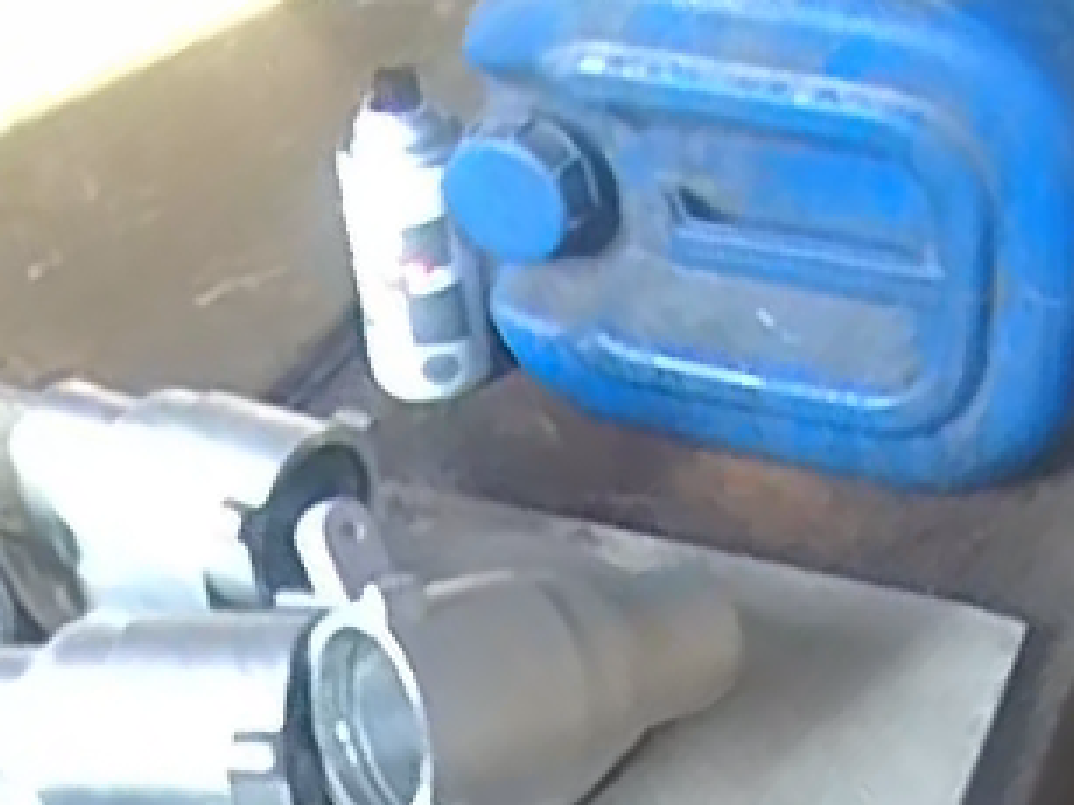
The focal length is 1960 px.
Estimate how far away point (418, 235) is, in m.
0.89
